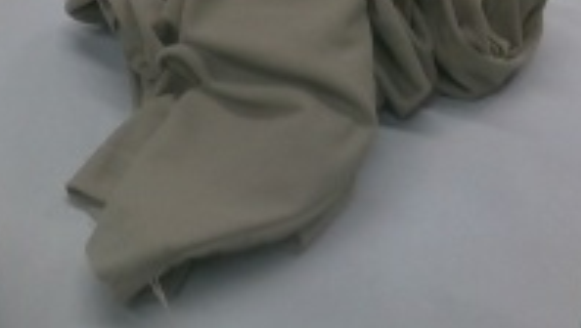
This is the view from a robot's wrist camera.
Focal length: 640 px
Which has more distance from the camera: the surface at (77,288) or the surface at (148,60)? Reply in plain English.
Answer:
That's the surface at (148,60).
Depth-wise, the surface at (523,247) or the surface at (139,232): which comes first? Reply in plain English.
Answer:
Going with the surface at (139,232).
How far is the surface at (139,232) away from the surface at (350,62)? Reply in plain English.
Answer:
Straight line: 0.092 m.
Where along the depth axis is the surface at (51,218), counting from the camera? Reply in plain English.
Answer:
The depth is 0.206 m.
